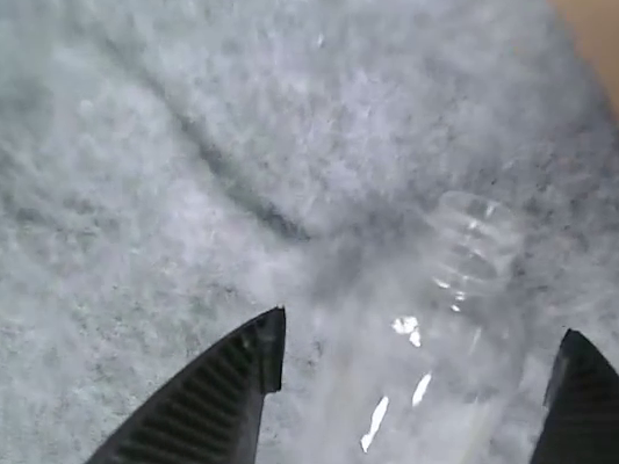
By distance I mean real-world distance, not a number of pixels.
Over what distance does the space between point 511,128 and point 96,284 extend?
114 millimetres

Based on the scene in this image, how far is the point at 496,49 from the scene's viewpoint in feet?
0.376

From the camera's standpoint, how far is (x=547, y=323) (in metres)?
0.143

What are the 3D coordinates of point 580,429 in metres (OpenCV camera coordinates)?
(0.047, 0.034, 0.090)

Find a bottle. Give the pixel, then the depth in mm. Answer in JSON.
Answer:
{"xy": [426, 394], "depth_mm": 139}

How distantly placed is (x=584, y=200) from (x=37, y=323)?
0.494 feet

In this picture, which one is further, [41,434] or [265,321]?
[41,434]

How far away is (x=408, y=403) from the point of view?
0.140 metres

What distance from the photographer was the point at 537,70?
0.116m

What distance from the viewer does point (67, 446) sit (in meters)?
0.174

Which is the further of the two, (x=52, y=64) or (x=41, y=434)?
(x=41, y=434)

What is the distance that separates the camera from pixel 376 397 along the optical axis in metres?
0.141

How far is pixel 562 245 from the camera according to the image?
133 millimetres

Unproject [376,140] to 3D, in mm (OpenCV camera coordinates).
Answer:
(16, -22, 125)

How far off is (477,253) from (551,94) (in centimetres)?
4.2

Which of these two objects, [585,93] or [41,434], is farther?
[41,434]

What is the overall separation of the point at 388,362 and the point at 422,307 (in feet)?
0.055

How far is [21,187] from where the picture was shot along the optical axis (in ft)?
0.442
